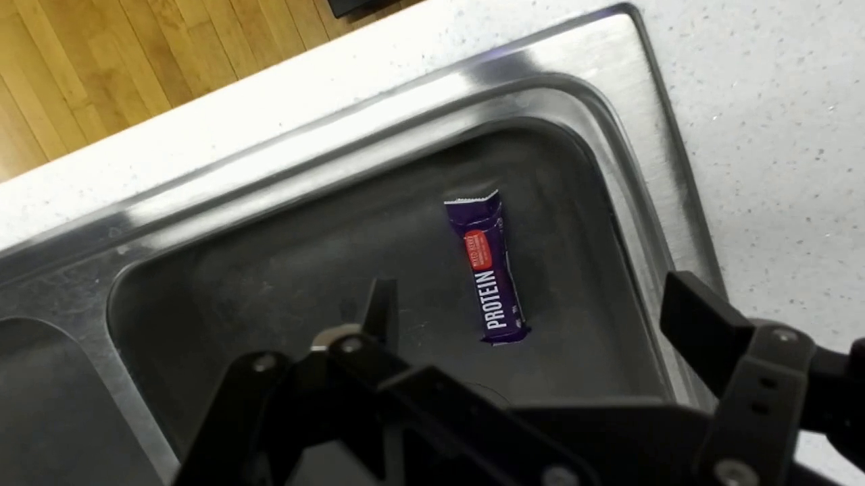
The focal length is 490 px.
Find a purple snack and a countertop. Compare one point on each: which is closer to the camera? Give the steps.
Purple snack: at (488, 277), depth ~ 43.7 cm
Countertop: at (798, 168), depth ~ 29.8 cm
Compare the depths: 29.8 < 43.7
Closer to the camera: countertop
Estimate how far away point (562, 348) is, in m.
0.468
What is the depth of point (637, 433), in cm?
8.6
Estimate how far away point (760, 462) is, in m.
0.070
